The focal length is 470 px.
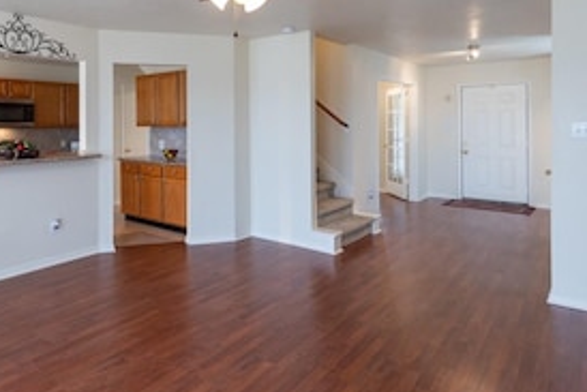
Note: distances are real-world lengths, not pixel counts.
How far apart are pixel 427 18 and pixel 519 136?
440cm

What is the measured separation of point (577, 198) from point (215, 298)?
2806 mm

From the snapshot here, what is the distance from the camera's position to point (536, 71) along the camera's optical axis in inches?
326

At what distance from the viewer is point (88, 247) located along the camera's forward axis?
15.5 ft

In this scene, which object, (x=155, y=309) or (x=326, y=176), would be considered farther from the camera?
(x=326, y=176)

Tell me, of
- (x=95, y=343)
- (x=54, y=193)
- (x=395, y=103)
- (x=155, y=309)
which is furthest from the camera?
(x=395, y=103)

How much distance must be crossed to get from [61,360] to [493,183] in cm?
771

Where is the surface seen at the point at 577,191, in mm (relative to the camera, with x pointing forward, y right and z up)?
(4171, 1959, 109)

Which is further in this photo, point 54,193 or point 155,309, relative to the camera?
point 54,193

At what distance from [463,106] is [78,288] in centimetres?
722

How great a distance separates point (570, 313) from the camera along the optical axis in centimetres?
417

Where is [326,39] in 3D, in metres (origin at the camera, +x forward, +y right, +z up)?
(5.99, 0.32, 2.02)

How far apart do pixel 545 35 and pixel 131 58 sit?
4685 millimetres

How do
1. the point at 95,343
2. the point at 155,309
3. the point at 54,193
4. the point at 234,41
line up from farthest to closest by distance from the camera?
1. the point at 234,41
2. the point at 54,193
3. the point at 155,309
4. the point at 95,343

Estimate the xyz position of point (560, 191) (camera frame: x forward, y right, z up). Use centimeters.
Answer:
(427, 190, 11)

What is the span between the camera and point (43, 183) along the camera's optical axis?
4107mm

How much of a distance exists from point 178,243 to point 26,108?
284 cm

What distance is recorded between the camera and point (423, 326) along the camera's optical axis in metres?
3.69

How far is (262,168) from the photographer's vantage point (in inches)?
225

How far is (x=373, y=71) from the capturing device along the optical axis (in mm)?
7163

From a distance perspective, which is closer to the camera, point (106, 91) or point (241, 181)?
point (106, 91)

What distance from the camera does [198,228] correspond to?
5.42 metres

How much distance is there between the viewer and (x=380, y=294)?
427 centimetres
